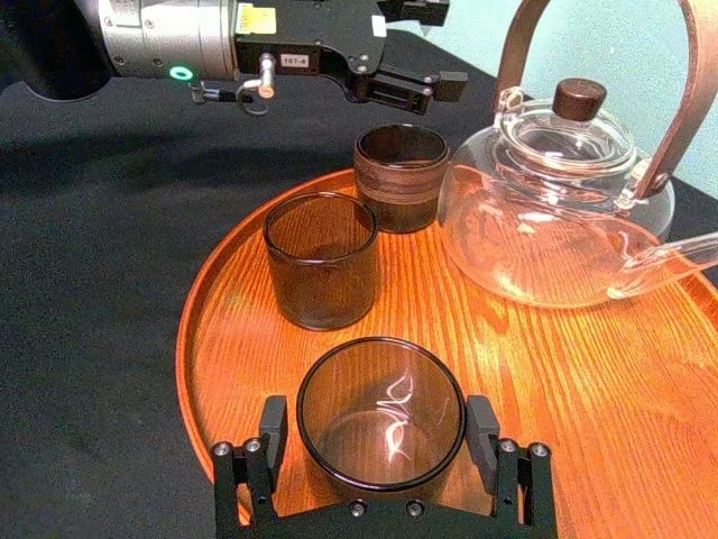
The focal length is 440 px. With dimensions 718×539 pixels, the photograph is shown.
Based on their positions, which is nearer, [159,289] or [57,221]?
[159,289]

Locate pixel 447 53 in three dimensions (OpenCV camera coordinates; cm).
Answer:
(13.0, -34.0, 66.9)

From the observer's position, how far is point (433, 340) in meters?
0.27

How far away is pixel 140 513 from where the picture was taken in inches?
7.98

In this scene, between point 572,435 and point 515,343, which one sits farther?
point 515,343

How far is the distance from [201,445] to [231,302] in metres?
0.10

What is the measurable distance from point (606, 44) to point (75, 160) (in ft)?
1.81

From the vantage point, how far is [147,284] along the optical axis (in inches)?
12.35

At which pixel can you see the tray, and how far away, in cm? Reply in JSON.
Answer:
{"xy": [583, 371], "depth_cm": 25.3}

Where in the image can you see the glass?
(381, 413)

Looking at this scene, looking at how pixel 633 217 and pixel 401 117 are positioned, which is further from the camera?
pixel 401 117

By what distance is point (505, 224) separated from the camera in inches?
10.48

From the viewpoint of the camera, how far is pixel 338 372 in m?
0.19

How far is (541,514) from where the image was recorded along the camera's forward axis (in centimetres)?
13.4

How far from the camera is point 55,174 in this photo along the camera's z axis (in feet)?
1.40

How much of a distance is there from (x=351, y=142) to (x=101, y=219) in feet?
0.81

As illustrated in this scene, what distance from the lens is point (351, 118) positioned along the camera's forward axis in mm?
503

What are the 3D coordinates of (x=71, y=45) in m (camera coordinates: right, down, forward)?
(-0.185, -0.147, 0.279)

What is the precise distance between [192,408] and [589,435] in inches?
8.15
